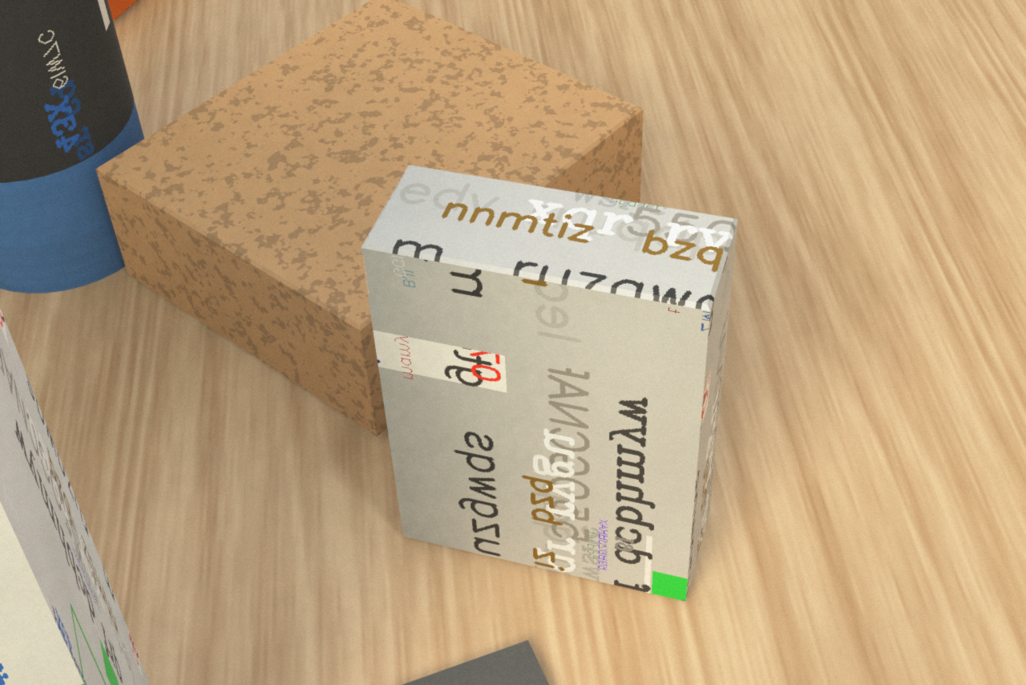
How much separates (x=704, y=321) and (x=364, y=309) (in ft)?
0.35

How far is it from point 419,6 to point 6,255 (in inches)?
7.13

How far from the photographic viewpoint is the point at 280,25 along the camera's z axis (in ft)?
1.65

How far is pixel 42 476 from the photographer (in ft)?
0.71

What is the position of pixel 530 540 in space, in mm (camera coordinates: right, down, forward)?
(4, 45, 325)

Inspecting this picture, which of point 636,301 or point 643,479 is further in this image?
point 643,479

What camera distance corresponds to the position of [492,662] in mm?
312

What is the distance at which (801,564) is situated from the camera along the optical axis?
1.085 feet

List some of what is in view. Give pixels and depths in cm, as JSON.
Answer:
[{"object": "box", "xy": [324, 168], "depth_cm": 37.9}]

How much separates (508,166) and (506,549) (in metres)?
0.10

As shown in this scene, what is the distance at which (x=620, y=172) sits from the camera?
400 millimetres

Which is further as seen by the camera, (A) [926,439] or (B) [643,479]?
(A) [926,439]

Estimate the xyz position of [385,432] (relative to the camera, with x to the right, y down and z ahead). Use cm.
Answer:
(-3.3, 2.3, 36.4)

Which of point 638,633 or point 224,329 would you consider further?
point 224,329

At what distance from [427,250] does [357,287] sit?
0.08m

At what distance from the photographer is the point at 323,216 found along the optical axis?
0.36 metres

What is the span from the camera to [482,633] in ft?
1.05

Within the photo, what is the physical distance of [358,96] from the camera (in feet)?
1.32
